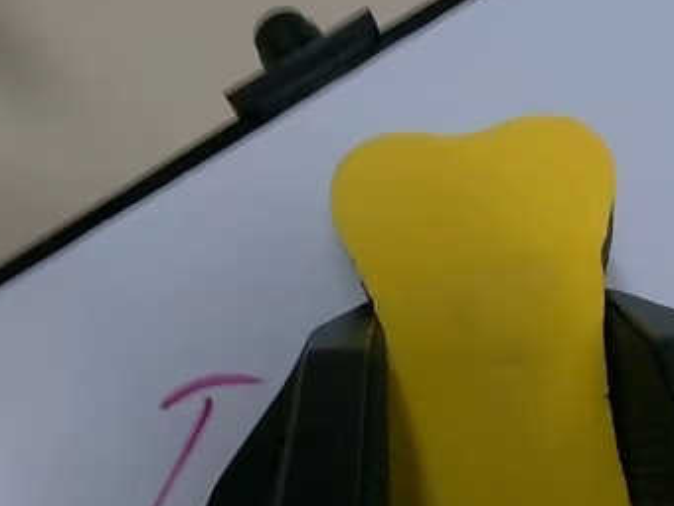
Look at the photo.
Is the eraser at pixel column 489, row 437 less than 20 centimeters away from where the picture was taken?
Yes
